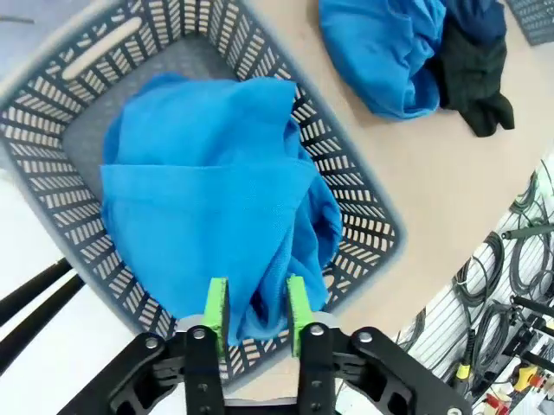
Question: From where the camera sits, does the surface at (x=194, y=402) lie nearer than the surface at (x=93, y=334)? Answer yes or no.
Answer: Yes.

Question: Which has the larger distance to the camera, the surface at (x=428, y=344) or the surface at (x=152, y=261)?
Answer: The surface at (x=428, y=344).

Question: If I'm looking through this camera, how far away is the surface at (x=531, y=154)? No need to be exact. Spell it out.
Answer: Eighteen inches.

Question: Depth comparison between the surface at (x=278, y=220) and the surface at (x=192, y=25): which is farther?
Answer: The surface at (x=192, y=25).

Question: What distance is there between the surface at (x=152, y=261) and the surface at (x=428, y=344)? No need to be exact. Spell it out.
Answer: Twenty-six inches.

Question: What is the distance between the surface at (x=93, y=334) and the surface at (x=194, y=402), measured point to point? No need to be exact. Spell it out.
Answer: Twenty-eight inches.

